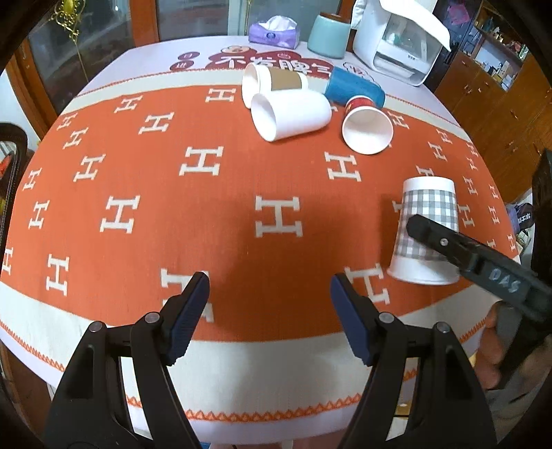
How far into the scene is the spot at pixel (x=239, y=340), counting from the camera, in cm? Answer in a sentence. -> From the viewpoint of this photo, the spot at pixel (x=239, y=340) is 15.8 cm away.
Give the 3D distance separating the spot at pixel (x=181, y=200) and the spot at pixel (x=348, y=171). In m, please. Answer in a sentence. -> The Euclidean distance from the spot at pixel (x=181, y=200) to the spot at pixel (x=348, y=171) measures 0.205 m.
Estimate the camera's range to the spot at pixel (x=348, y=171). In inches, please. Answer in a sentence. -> The spot at pixel (x=348, y=171) has a depth from the camera of 10.1 in.
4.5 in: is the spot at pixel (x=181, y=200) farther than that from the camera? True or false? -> true
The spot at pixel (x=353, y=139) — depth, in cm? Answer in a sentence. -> The spot at pixel (x=353, y=139) appears at a camera distance of 27.0 cm.
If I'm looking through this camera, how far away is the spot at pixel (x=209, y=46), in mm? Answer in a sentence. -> The distance between the lens and the spot at pixel (x=209, y=46) is 427 mm.
